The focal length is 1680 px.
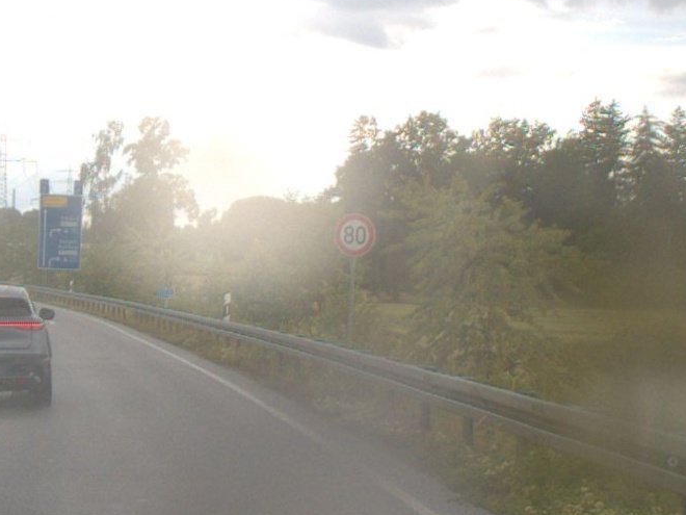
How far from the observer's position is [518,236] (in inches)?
1826

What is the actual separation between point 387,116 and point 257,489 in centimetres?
1250

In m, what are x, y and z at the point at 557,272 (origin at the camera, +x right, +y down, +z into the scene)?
(5.67, 0.37, 45.88)

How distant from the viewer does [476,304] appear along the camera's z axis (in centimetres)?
4325

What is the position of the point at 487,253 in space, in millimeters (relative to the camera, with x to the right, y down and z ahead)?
(3662, -91, 43789)

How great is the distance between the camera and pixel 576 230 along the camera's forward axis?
151 feet

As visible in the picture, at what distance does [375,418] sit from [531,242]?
25.7m

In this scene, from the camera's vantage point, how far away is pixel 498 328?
44.0 m

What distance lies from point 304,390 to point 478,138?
4.29 metres

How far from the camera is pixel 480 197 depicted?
149 ft

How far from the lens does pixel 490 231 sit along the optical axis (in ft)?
153

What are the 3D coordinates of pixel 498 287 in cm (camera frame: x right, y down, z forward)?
(392, 74, 4359)

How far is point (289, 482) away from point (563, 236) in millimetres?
33159

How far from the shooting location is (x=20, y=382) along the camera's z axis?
64.7ft

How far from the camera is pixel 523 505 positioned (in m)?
11.7

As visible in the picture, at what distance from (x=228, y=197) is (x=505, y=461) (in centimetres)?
1204

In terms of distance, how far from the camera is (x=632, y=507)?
11.0m

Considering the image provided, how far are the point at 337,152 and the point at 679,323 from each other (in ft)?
39.4
